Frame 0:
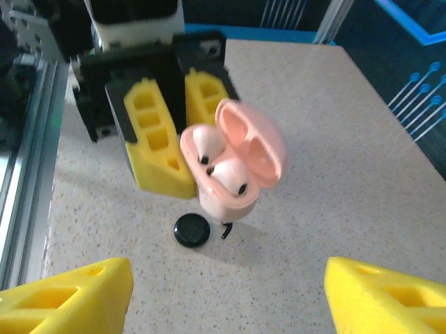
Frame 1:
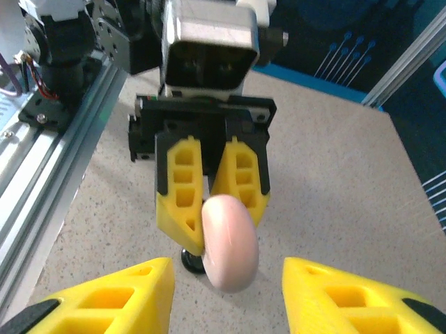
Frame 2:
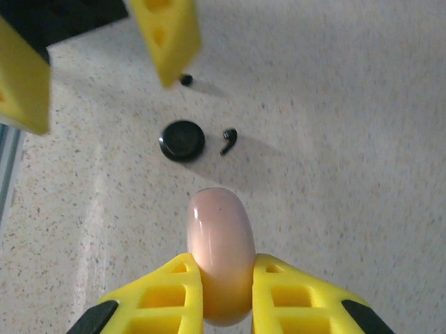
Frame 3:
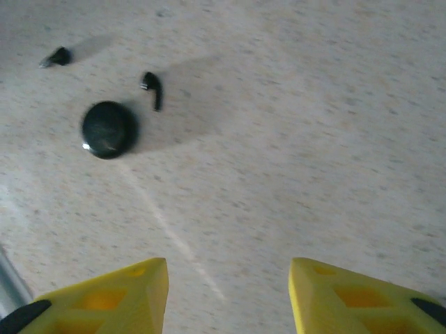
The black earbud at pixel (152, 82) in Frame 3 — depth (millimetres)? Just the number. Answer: 222
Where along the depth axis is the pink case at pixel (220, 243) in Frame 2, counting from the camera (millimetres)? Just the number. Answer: 83
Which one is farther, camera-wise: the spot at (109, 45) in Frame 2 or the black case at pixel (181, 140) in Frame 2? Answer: spot at (109, 45) in Frame 2
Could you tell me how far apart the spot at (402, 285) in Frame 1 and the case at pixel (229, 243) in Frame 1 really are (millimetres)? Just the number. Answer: 475
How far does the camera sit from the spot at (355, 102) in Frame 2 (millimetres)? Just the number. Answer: 326
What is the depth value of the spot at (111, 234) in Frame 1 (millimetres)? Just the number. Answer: 367
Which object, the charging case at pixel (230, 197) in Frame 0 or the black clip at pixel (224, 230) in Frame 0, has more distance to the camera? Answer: black clip
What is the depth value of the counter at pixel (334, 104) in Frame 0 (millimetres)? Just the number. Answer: 620
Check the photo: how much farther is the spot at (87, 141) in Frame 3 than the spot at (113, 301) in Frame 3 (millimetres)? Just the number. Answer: 158
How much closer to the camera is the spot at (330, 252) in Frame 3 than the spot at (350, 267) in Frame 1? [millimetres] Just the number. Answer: 248
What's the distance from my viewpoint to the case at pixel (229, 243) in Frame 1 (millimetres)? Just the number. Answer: 128
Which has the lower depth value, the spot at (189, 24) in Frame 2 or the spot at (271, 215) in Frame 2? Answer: spot at (189, 24) in Frame 2
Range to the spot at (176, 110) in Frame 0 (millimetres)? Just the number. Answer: 183
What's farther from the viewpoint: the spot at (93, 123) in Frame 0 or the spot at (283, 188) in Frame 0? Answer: spot at (283, 188) in Frame 0
